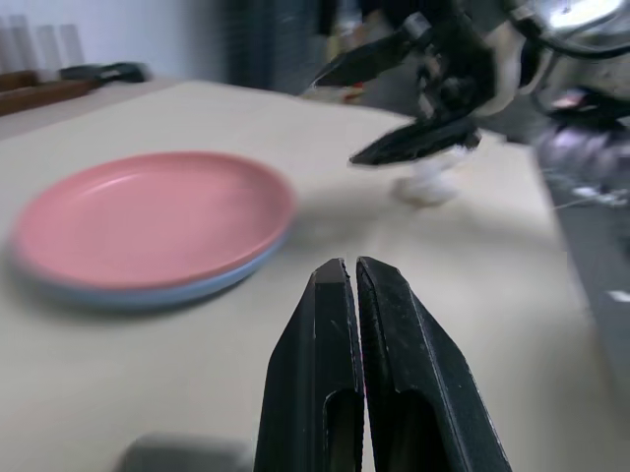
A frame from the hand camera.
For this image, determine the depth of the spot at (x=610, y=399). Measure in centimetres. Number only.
22
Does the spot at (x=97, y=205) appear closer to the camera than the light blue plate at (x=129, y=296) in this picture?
no
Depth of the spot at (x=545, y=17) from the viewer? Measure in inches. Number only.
10
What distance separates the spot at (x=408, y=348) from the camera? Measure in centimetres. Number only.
6
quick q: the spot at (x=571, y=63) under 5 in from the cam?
no
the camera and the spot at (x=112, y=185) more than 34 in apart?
no
